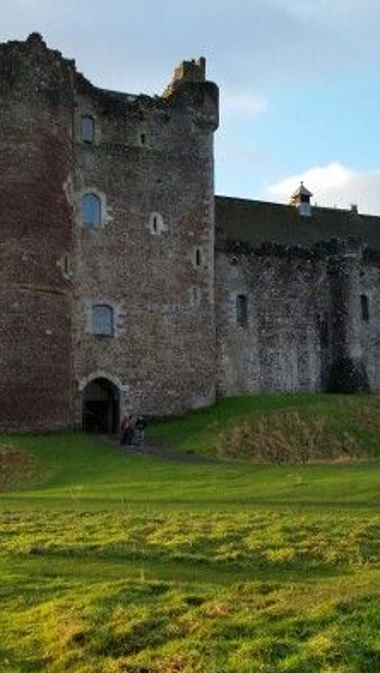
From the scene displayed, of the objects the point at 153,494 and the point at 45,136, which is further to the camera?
the point at 45,136

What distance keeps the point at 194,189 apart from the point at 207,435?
46.3ft

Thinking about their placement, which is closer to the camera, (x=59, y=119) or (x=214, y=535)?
(x=214, y=535)

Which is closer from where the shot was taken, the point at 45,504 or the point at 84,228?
the point at 45,504

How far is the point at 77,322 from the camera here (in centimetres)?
4870

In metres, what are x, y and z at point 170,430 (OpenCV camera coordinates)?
(-0.84, 4.03, 47.00)

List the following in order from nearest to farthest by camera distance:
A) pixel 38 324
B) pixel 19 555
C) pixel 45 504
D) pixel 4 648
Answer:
pixel 4 648 < pixel 19 555 < pixel 45 504 < pixel 38 324

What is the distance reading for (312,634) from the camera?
12.3 m

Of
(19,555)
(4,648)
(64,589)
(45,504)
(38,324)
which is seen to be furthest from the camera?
(38,324)

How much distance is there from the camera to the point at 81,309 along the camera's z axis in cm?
4885

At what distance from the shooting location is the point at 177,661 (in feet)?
38.6

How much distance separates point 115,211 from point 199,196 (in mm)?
4649

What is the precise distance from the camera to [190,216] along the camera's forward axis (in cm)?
5265

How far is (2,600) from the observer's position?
52.1 feet

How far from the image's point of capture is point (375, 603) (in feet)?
43.1

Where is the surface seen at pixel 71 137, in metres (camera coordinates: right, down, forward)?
(-5.26, -8.77, 49.02)

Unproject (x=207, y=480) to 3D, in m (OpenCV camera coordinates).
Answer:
(0.54, 4.35, 33.17)

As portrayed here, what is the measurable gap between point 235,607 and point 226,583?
2442mm

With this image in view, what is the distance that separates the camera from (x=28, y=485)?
119 feet

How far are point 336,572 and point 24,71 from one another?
3505 cm

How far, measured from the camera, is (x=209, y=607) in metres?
13.9

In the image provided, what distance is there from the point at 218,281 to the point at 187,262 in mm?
3800

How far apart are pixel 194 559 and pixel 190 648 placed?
6025 mm
